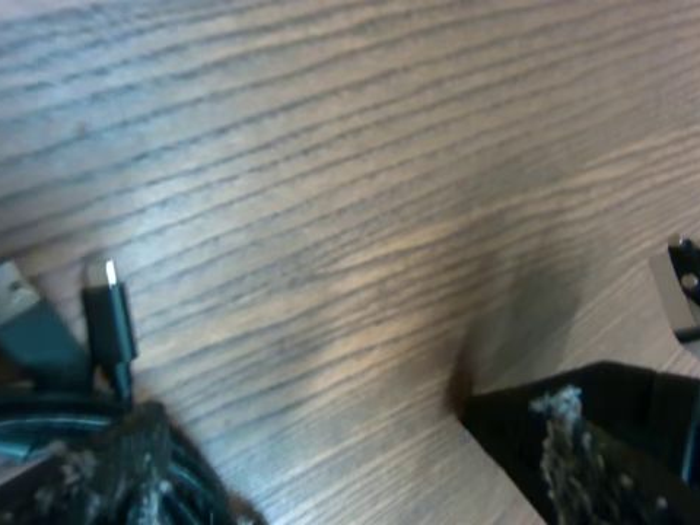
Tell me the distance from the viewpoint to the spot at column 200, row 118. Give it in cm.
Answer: 15.1 centimetres
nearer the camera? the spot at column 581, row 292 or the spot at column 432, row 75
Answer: the spot at column 432, row 75
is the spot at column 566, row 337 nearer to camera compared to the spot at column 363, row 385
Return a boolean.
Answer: false
